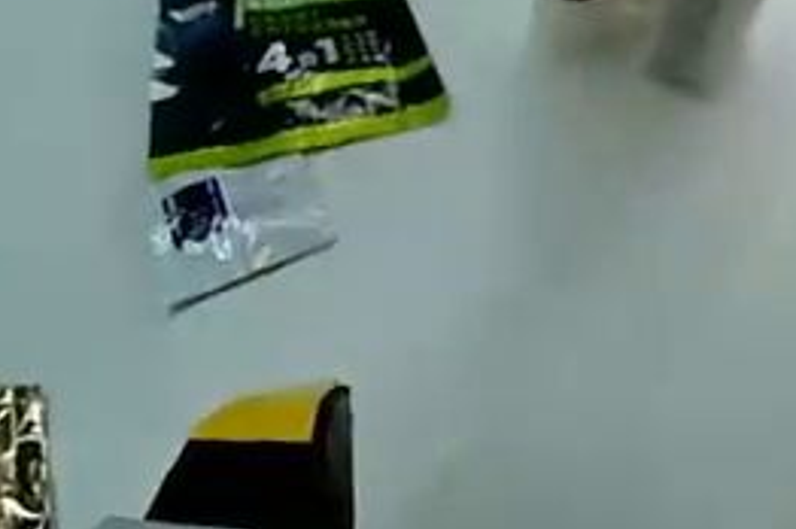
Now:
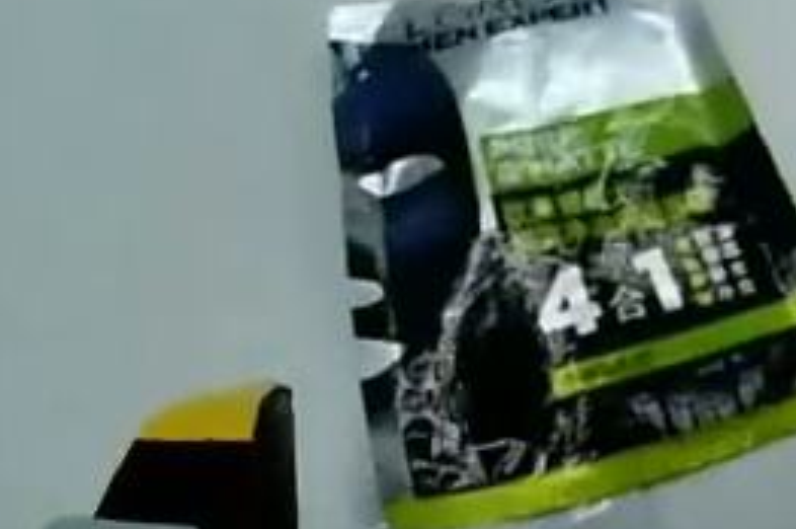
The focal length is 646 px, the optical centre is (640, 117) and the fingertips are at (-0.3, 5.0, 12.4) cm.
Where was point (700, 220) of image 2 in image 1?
[357, 28]
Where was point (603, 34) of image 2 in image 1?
out of view
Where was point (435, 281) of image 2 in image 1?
[204, 55]
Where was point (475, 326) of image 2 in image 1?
[221, 70]
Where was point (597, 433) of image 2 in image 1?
[280, 121]
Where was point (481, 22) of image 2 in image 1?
out of view
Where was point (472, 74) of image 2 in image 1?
out of view
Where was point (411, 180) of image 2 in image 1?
[199, 13]
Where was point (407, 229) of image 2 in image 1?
[192, 34]
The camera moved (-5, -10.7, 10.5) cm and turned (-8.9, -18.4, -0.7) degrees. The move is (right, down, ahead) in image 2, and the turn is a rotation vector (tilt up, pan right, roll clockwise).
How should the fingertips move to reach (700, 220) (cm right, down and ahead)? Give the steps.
Match in image 1: (357, 28)
Lens distortion: large, but it has little effect on this depth
Without the rotation = (357, 28) rotated by (8.9, 18.4, 0.7) degrees = (577, -68)
Parallax in y = -68 − 220 = -288 px
Pixels from centre = -68 − 117 = -185 px
Depth = (focal length × move down − pixels from centre × move ahead) / parallax = (646 × (-10.7) − (-185) × 10.5) / (-288) = (-6912.2 − (-1942.5)) / (-288) = -4969.7 / (-288) = 17.3 cm
Right of the camera = (x − centre x) × depth / focal length = (700 − 640) × 17.3 / 646 = 1.6 cm
Down from the camera = (y − centre y) × depth / focal length = (220 − 117) × 17.3 / 646 = 2.8 cm
Offset = (right, down, depth) − fingertips = (1.6, 2.8, 17.3) − (-0.3, 5.0, 12.4) = (1.9, -2.2, 4.9) cm
Is that point where the fingertips would close? no
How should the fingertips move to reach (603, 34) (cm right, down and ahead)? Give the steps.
Match in image 1: out of view, so can't triangulate
Estimated depth ≈ 19.7 cm
Right of the camera = (x − centre x) × depth / focal length = (603 − 640) × 19.7 / 646 = -1.1 cm
Down from the camera = (y − centre y) × depth / focal length = (34 − 117) × 19.7 / 646 = -2.5 cm
Offset = (right, down, depth) − fingertips = (-1.1, -2.5, 19.7) − (-0.3, 5.0, 12.4) = (-0.8, -7.5, 7.3) cm
Is that point where the fingertips would close? no
